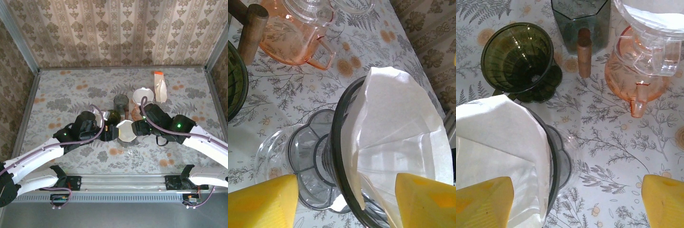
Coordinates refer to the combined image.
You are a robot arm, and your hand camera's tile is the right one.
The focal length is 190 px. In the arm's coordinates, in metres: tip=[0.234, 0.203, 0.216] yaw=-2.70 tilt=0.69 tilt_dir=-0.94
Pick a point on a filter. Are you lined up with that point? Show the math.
Filter: at (483, 138)
Going straight down, the gripper lands at: (596, 167)
Gap right in the image ≈ -0.081 m
Gap up in the image ≈ 0.030 m
Image right, in the arm's axes = (cos(yaw), sin(yaw)) = (cos(-2.70), sin(-2.70)) = (-0.904, -0.427)
Image up, in the arm's axes = (-sin(yaw), cos(yaw)) = (0.427, -0.904)
Move = gap right × image right + gap up × image up = -0.081 × (-0.904, -0.427) + 0.030 × (0.427, -0.904) = (0.086, 0.007) m
New position = tip + move = (0.234, 0.203) + (0.086, 0.007) = (0.320, 0.210) m
Distance to move = √(0.086² + 0.007²) = 0.086 m
Lined up (within 0.02 m)? 0.086 ≥ 0.02, so no
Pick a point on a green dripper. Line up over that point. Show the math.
Green dripper: at (519, 57)
Going straight down, the gripper lands at: (596, 167)
Gap right in the image ≈ -0.115 m
Gap up in the image ≈ 0.176 m
Image right, in the arm's axes = (cos(yaw), sin(yaw)) = (cos(-2.70), sin(-2.70)) = (-0.904, -0.427)
Image up, in the arm's axes = (-sin(yaw), cos(yaw)) = (0.427, -0.904)
Move = gap right × image right + gap up × image up = -0.115 × (-0.904, -0.427) + 0.176 × (0.427, -0.904) = (0.179, -0.110) m
New position = tip + move = (0.234, 0.203) + (0.179, -0.110) = (0.413, 0.093) m
Distance to move = √(0.179² + (-0.110)²) = 0.210 m
Lined up before moving (within 0.02 m)? 0.210 ≥ 0.02, so no
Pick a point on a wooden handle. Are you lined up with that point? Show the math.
Wooden handle: at (584, 52)
Going straight down, the gripper lands at: (596, 167)
Gap right in the image ≈ -0.005 m
Gap up in the image ≈ 0.146 m
Image right, in the arm's axes = (cos(yaw), sin(yaw)) = (cos(-2.70), sin(-2.70)) = (-0.904, -0.427)
Image up, in the arm's axes = (-sin(yaw), cos(yaw)) = (0.427, -0.904)
Move = gap right × image right + gap up × image up = -0.005 × (-0.904, -0.427) + 0.146 × (0.427, -0.904) = (0.067, -0.130) m
New position = tip + move = (0.234, 0.203) + (0.067, -0.130) = (0.301, 0.073) m
Distance to move = √(0.067² + (-0.130)²) = 0.146 m
Lined up (within 0.02 m)? 0.146 ≥ 0.02, so no
